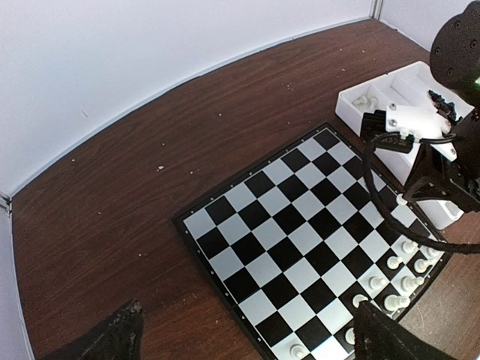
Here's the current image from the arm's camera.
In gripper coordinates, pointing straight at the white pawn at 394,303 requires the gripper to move down.
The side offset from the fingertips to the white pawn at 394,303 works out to 6.8 in right.
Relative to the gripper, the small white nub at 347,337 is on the right.
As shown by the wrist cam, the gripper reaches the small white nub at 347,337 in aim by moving down.
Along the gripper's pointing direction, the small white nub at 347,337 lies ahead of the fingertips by 3.2 in.
